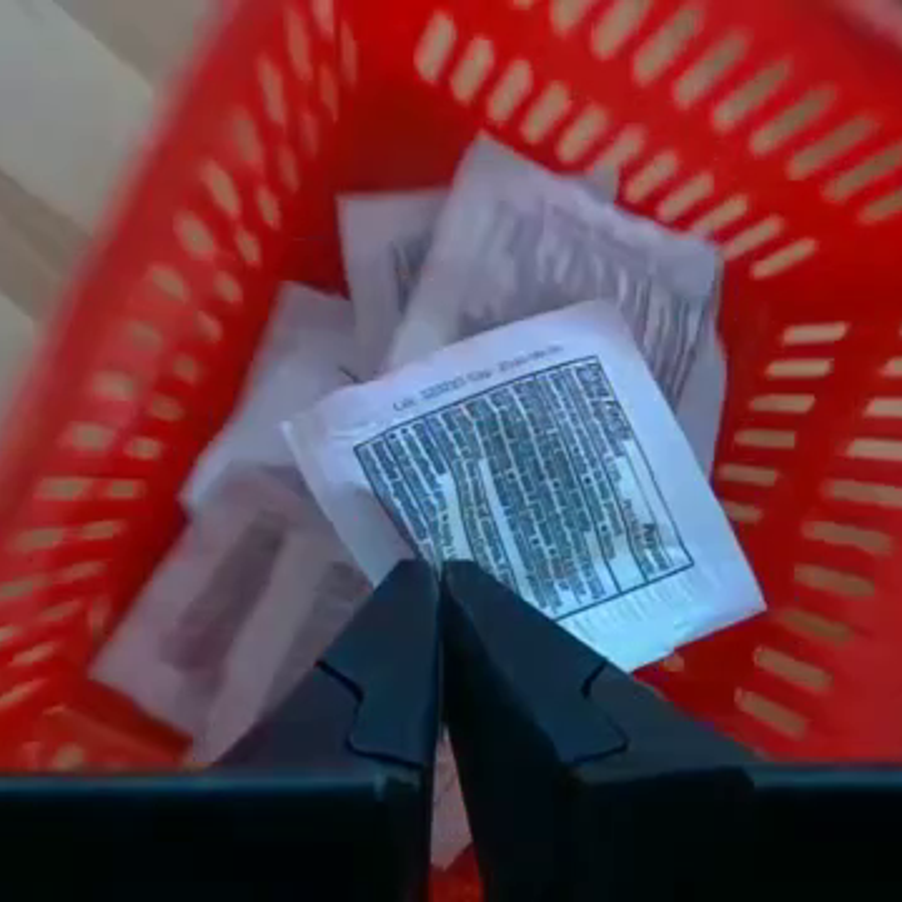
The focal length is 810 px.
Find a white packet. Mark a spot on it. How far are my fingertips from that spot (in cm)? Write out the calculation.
Where the fingertips would meet: at (446, 592), depth ≈ 10.9 cm
White packet: at (166, 652), depth ≈ 13.8 cm
Ahead = object depth - fingertip depth = 13.8 - 10.9 = 2.9 cm
Right of the fingertips ≈ -4.5 cm
Down from the fingertips ≈ 1.5 cm
Total distance = √(ahead² + right² + down²) = √(2.9² + (-4.5)² + 1.5²) = 5.6 cm
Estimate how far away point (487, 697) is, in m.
0.08
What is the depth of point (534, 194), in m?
0.14
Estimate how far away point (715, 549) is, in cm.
12.7
